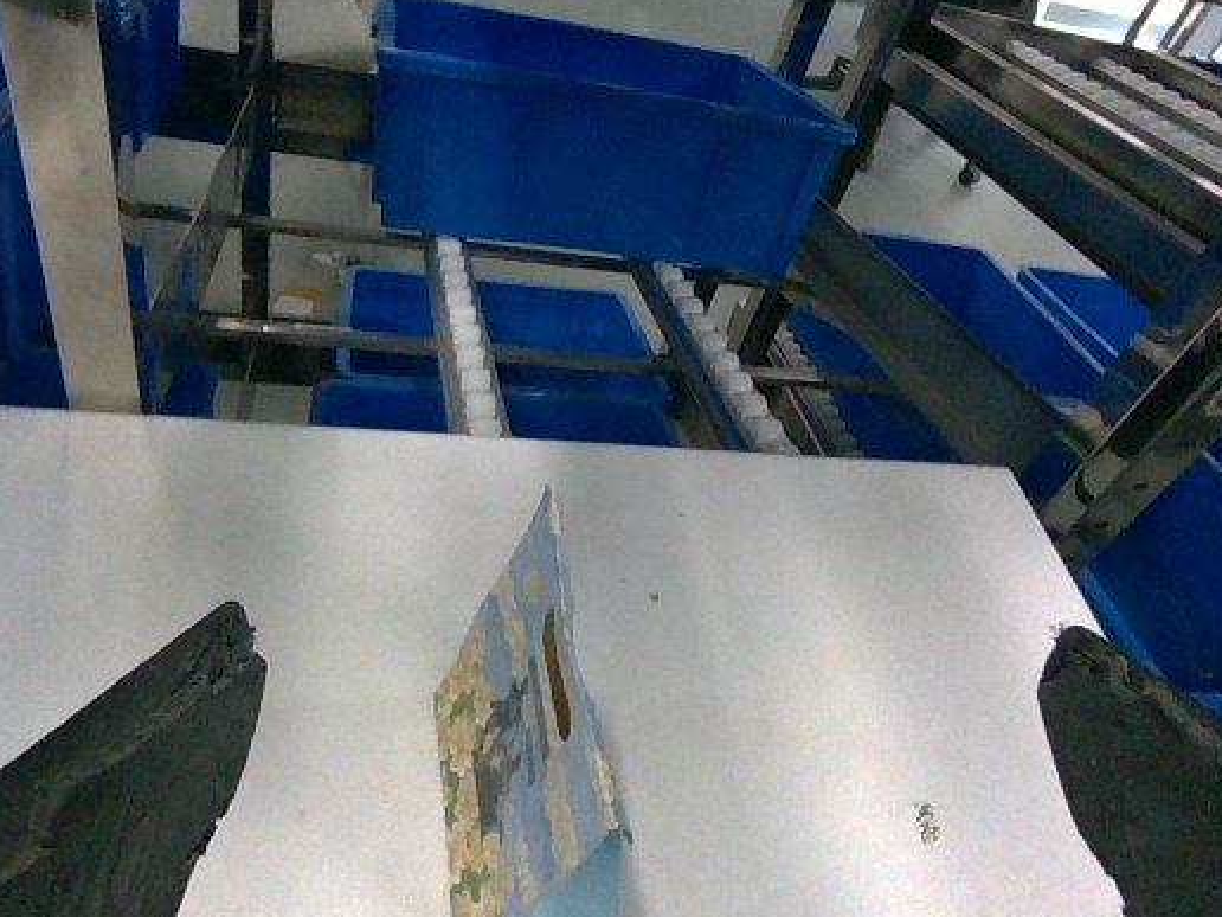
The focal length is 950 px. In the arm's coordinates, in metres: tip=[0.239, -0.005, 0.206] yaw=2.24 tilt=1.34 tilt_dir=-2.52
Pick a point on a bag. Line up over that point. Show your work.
Bag: pixel (505, 759)
Going straight down, the gripper lands: below the image
Gap right in the image ≈ 0.015 m
Gap up in the image ≈ 0.111 m
Image right, in the arm's axes = (cos(yaw), sin(yaw)) = (cos(2.24), sin(2.24)) = (-0.620, 0.784)
Image up, in the arm's axes = (-sin(yaw), cos(yaw)) = (-0.784, -0.620)
Move = gap right × image right + gap up × image up = 0.015 × (-0.620, 0.784) + 0.111 × (-0.784, -0.620) = (-0.096, -0.057) m
New position = tip + move = (0.239, -0.005) + (-0.096, -0.057) = (0.143, -0.062) m
Length of the move = √((-0.096)² + (-0.057)²) = 0.112 m
Lined up before moving (within 0.02 m)? 0.112 ≥ 0.02, so no
